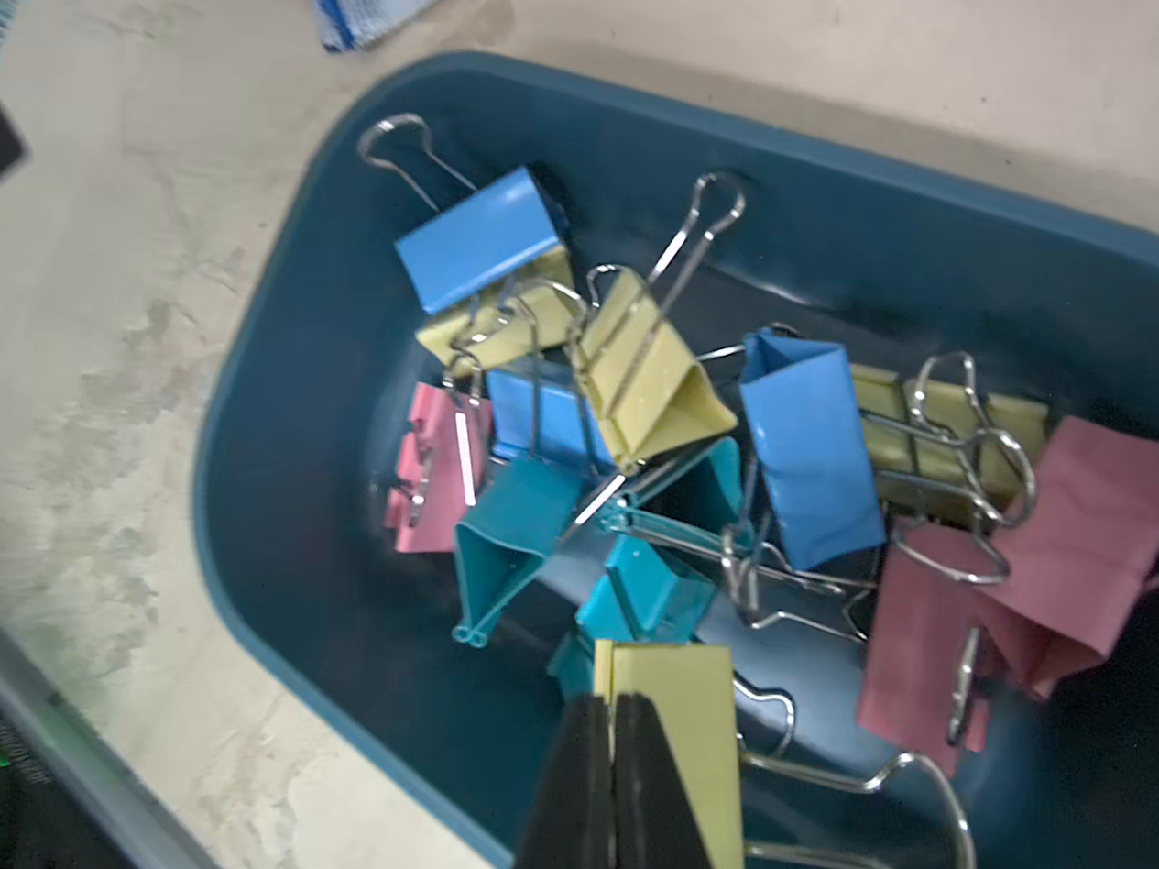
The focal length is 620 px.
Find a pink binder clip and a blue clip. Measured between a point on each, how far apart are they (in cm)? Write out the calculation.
Pink binder clip: pixel (440, 468), depth ≈ 20.3 cm
Blue clip: pixel (800, 403), depth ≈ 14.5 cm
Difference in the image plane ≈ 10.3 cm
Depth difference = 20.3 − 14.5 = 5.8 cm
Distance = √(difference in the image plane² + depth difference²) = √(10.3² + 5.8²) = 11.8 cm
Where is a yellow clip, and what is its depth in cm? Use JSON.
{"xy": [690, 671], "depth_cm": 9.3}
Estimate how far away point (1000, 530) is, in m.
0.138
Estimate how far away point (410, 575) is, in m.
0.216
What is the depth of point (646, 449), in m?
0.158
